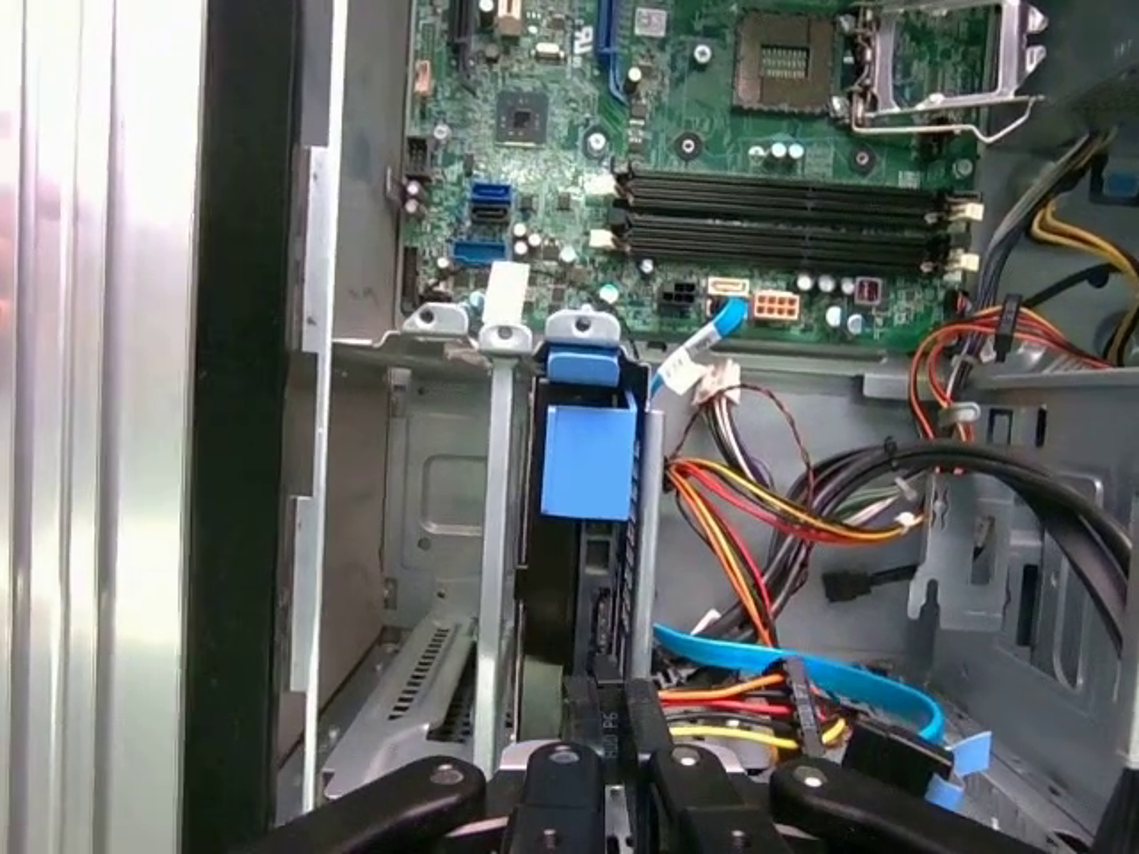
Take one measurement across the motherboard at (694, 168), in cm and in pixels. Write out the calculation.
Real size ≈ 24.5 cm
Edges: (404, 156), (971, 180)
Size in pixels = √((971 − 404)² + (180 − 156)²) = 568 px
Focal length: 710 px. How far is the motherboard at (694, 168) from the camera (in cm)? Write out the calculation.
Depth = focal length × real size / size in pixels = 710 × 24.5 / 568 = 30.6 cm
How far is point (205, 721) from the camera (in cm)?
15.3
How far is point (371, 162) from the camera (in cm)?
26.5
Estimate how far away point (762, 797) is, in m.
0.105
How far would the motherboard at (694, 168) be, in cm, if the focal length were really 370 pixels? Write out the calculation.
Depth = focal length × real size / size in pixels = 370 × 24.5 / 568 = 16.0 cm
